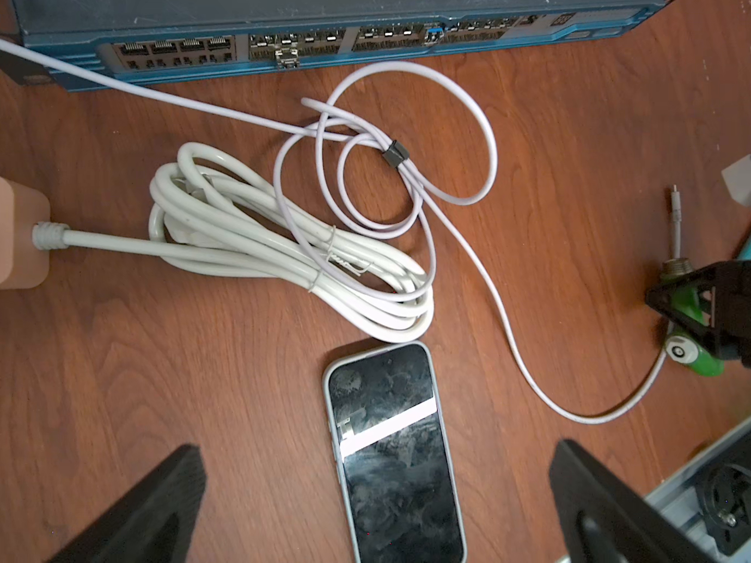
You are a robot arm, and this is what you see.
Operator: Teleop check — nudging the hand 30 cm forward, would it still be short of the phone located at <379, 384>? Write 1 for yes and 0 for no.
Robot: 0
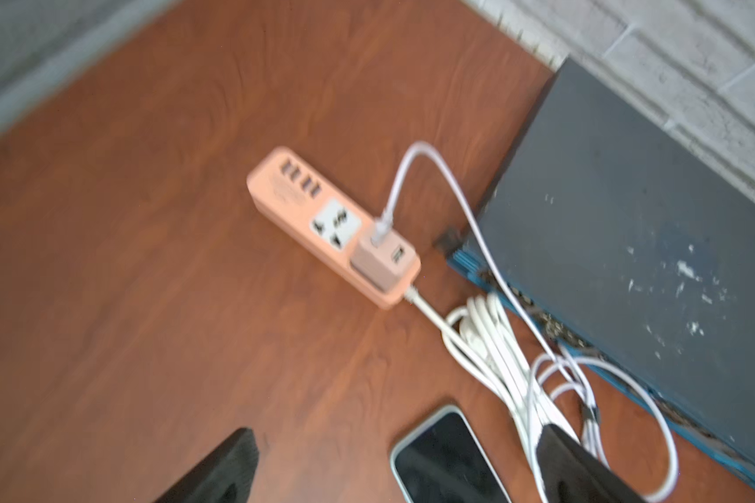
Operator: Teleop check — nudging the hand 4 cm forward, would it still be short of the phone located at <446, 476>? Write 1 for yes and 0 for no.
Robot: 1
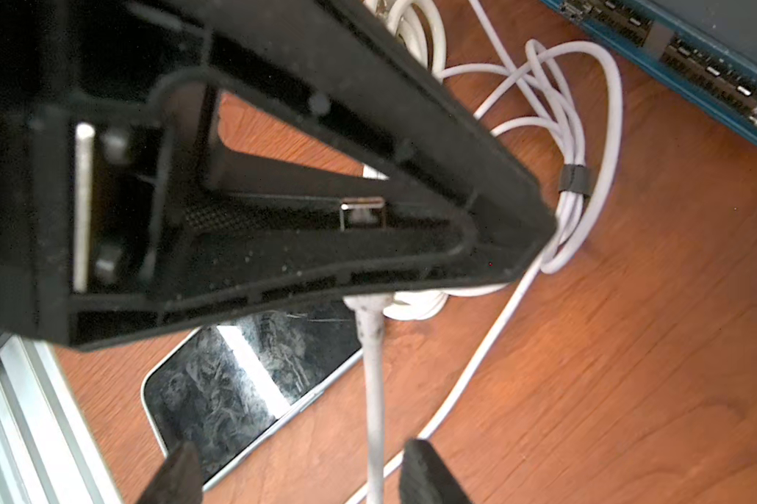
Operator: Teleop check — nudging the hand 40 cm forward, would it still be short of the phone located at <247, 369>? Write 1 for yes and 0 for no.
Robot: 0
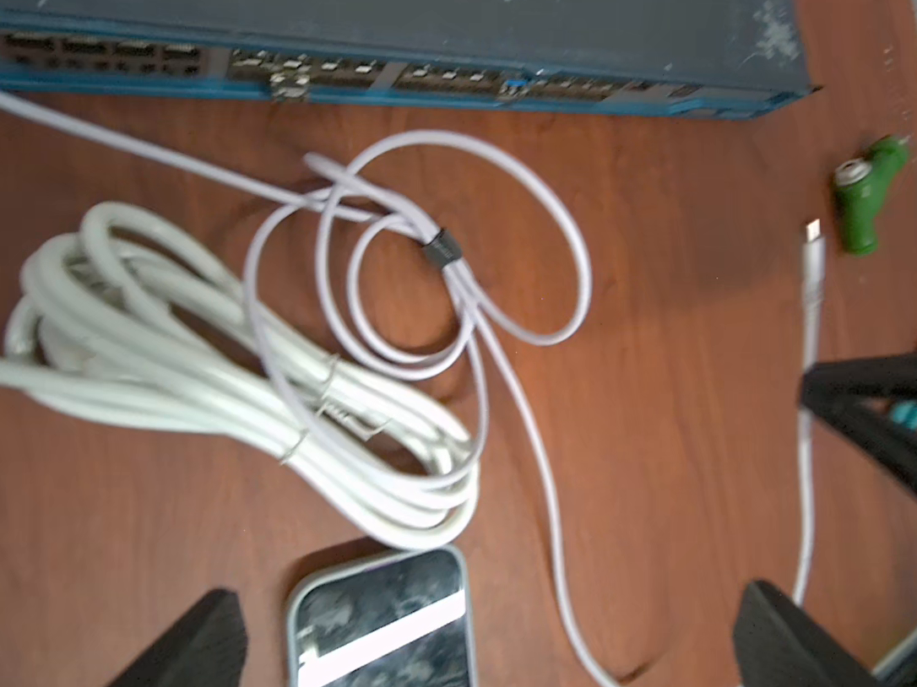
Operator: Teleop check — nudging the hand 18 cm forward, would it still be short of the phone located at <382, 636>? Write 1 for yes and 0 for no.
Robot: 0
